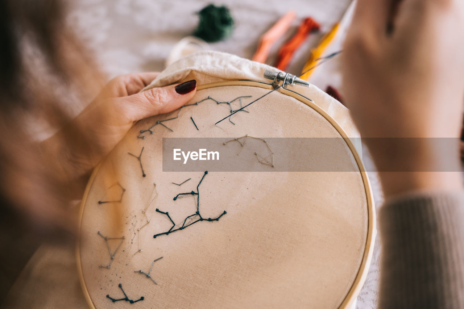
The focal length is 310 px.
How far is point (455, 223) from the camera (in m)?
0.14
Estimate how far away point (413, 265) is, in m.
0.14
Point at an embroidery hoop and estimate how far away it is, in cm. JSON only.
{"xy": [354, 153], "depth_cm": 20.8}
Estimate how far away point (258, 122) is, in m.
0.23
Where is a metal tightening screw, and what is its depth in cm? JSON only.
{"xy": [283, 76], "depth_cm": 23.4}
